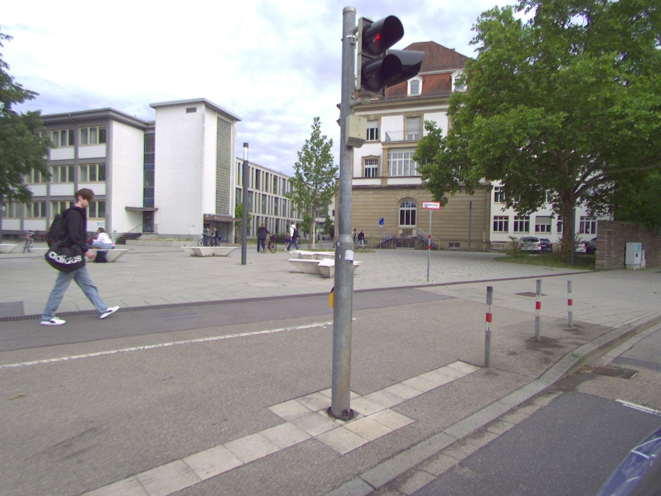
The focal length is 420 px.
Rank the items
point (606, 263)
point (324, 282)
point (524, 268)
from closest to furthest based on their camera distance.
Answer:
point (324, 282)
point (524, 268)
point (606, 263)

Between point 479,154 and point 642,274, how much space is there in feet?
29.1

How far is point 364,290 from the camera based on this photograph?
1017cm

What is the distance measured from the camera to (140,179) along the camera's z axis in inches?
1547

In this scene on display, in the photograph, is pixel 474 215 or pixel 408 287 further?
pixel 474 215

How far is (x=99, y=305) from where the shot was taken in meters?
6.13

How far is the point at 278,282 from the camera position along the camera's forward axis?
11.0m

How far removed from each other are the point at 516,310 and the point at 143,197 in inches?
1516

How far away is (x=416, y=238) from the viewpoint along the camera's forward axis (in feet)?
128

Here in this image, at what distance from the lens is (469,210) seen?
3887cm

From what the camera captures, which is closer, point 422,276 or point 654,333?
point 654,333

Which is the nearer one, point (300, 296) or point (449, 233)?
point (300, 296)

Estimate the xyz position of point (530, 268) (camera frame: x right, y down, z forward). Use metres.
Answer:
(8.77, 0.88, 18.91)

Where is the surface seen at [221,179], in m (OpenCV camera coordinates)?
(-10.94, -6.54, 41.16)

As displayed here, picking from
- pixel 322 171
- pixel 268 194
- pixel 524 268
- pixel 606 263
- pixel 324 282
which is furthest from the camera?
pixel 268 194

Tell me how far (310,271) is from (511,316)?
6870 millimetres

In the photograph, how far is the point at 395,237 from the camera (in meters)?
39.6

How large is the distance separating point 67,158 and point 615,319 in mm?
42244

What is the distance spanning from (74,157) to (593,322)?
135ft

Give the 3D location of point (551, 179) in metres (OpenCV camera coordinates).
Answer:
(12.16, -3.67, 23.68)

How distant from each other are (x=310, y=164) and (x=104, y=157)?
1938 centimetres

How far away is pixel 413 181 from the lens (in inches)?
1591

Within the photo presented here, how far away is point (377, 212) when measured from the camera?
41394 millimetres
